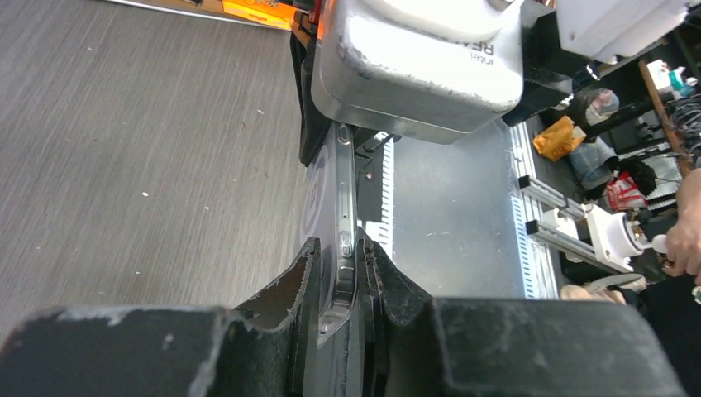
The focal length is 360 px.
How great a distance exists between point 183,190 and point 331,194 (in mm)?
291

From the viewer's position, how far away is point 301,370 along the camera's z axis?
0.058 metres

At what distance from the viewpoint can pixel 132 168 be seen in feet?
1.208

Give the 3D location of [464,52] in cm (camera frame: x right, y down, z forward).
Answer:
(2.2, -2.8, 6.9)

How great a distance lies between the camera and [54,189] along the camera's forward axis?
12.75 inches

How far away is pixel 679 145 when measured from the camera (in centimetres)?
208.6

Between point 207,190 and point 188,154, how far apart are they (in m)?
0.047

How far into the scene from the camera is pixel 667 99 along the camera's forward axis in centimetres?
218.5

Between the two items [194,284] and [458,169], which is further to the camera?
[458,169]

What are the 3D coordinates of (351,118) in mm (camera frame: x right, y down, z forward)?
(0, -19, 83)

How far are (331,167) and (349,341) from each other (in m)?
0.329

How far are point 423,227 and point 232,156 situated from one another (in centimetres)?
31.9

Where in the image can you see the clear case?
(345, 190)

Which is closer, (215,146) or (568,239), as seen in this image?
(215,146)

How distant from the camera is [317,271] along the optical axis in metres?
0.102

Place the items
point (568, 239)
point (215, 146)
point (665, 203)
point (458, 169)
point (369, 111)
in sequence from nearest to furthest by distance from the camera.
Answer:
1. point (369, 111)
2. point (215, 146)
3. point (458, 169)
4. point (568, 239)
5. point (665, 203)

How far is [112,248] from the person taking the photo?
334mm

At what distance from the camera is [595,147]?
293.3 cm
